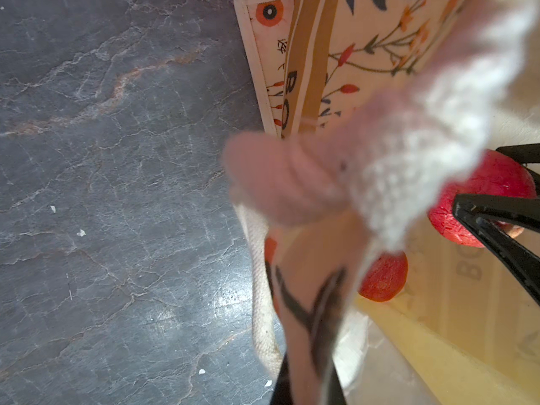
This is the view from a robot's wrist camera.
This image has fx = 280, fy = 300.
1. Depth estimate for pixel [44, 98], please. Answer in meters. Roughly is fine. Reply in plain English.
Somewhere near 0.26 metres.
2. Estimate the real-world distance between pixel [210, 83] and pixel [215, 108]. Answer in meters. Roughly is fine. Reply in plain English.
Just about 0.02 metres.
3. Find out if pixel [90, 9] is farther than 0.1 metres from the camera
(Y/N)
Y.
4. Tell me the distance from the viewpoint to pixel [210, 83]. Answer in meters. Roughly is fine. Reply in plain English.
Estimated at 0.27 metres.
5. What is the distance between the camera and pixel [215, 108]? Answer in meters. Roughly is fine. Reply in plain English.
Around 0.28 metres.
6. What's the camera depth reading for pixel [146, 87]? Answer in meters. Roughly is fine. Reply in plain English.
About 0.27 metres.
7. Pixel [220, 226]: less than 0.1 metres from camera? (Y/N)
N.
